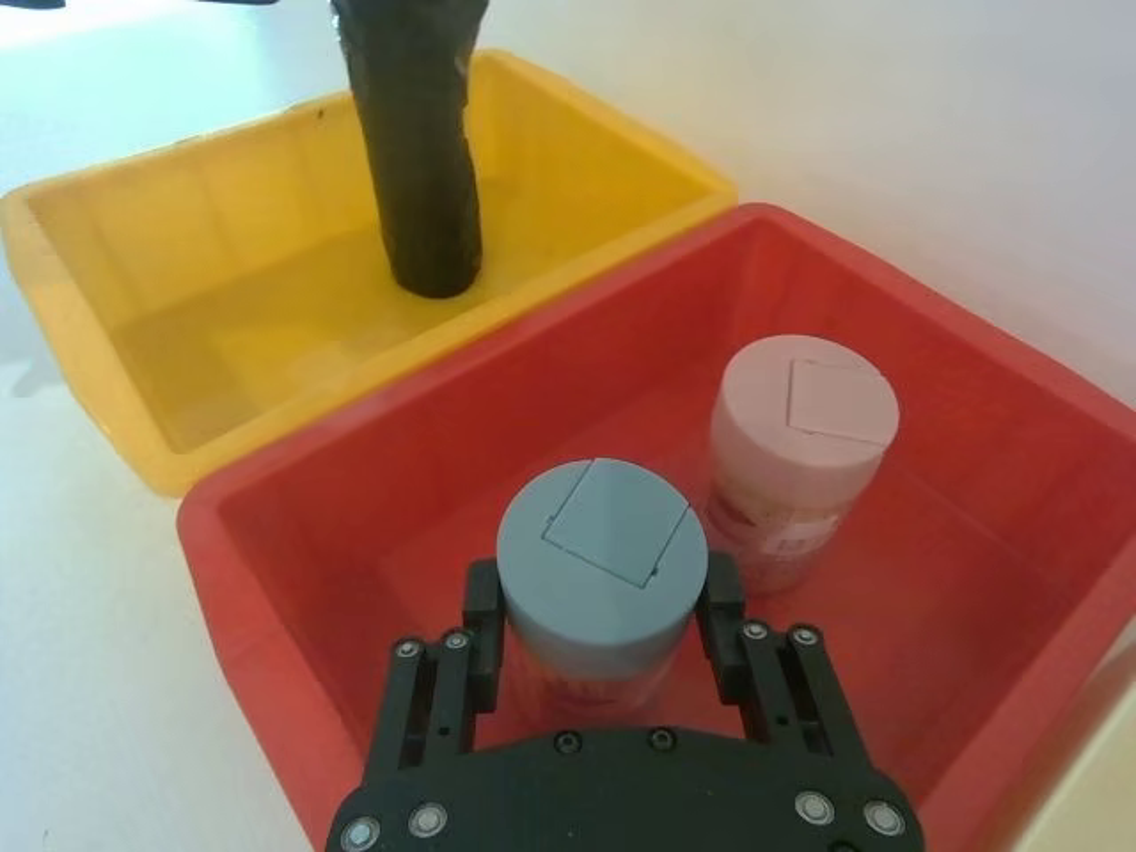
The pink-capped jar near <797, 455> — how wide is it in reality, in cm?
4.3cm
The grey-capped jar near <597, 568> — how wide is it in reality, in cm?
4.4cm
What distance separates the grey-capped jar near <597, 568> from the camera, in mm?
147mm
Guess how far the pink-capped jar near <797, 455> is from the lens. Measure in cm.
16.5cm
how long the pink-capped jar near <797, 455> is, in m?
0.062m
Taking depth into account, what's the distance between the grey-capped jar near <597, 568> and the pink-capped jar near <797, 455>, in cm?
5.6cm
